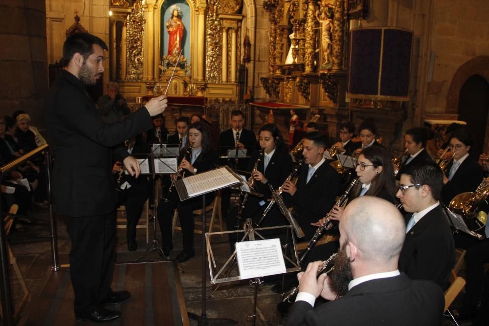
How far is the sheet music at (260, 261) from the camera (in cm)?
256.1
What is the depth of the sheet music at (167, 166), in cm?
467.2
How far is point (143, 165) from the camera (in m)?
4.719
